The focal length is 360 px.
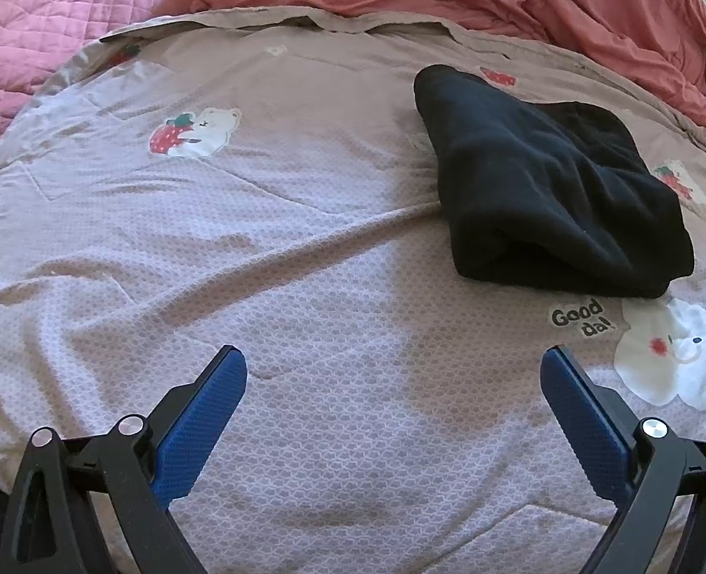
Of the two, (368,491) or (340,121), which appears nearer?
(368,491)

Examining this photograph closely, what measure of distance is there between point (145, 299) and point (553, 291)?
245 millimetres

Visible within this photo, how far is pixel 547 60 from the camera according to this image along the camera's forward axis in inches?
18.65

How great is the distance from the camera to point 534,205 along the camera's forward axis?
0.17m

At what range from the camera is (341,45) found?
44.6cm

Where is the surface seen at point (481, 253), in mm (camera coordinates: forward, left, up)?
(186, -68, 17)

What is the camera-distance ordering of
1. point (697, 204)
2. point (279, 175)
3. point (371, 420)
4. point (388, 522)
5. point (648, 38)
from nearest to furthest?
point (388, 522)
point (371, 420)
point (279, 175)
point (697, 204)
point (648, 38)

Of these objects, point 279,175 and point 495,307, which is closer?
point 495,307

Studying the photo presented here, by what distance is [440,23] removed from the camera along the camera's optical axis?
47.0 centimetres

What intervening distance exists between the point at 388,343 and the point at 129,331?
0.448 ft

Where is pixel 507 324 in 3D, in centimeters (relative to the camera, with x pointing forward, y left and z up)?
(19.0, -8.5, -2.2)

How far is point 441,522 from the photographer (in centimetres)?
12.7

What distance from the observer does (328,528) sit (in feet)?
0.41

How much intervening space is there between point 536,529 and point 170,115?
1.445ft

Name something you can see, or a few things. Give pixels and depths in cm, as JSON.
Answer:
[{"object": "printed bedspread", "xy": [286, 253], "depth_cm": 20.4}]

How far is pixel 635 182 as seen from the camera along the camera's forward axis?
19.7 cm

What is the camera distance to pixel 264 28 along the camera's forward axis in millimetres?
461

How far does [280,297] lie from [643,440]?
0.561ft
